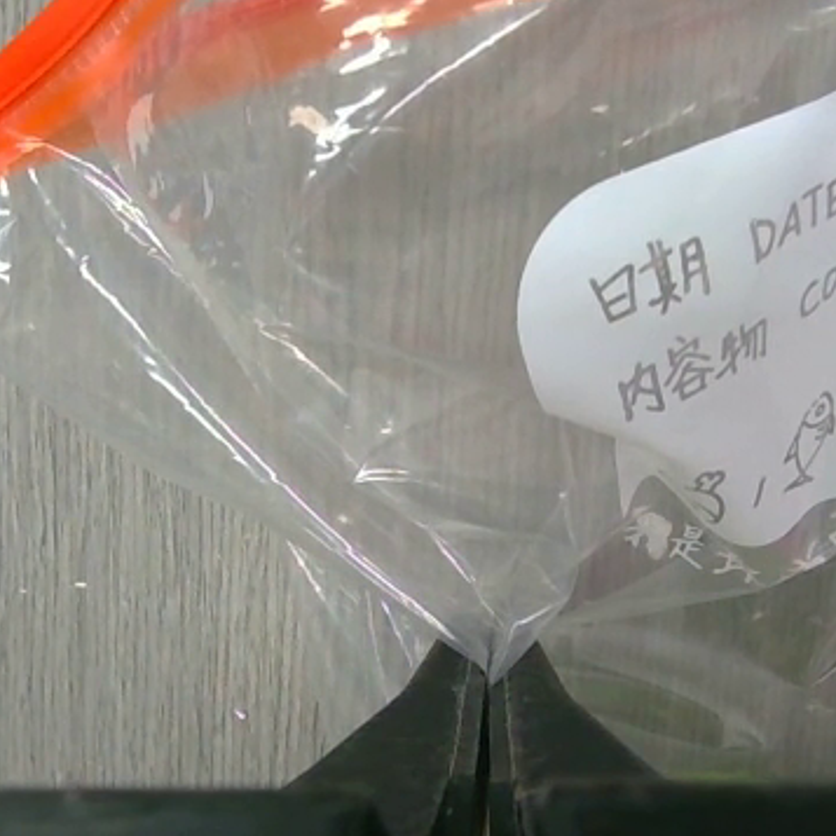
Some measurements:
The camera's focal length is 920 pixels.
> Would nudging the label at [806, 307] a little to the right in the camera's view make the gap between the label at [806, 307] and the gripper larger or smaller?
larger
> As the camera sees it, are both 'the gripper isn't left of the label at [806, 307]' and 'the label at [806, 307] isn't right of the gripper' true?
no
